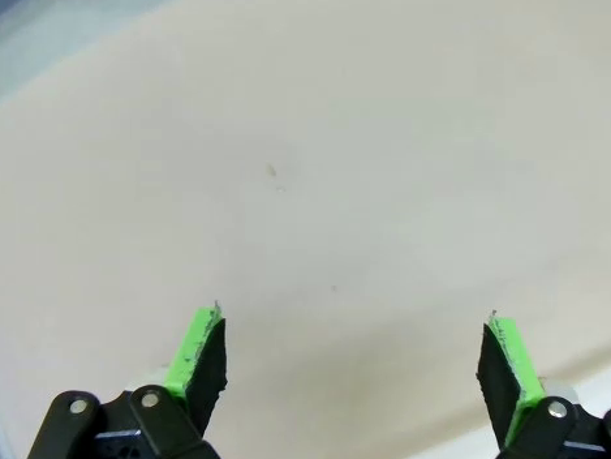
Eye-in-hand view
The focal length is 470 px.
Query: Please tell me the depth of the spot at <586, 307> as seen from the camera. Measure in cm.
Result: 28.4 centimetres
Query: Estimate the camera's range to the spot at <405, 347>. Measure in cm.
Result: 30.1 centimetres
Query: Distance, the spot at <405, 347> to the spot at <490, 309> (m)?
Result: 0.062 metres
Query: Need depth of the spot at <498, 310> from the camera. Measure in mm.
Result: 293 millimetres
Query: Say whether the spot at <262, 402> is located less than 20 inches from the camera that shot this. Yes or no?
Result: yes
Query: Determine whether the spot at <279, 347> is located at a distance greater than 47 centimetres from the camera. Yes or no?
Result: no
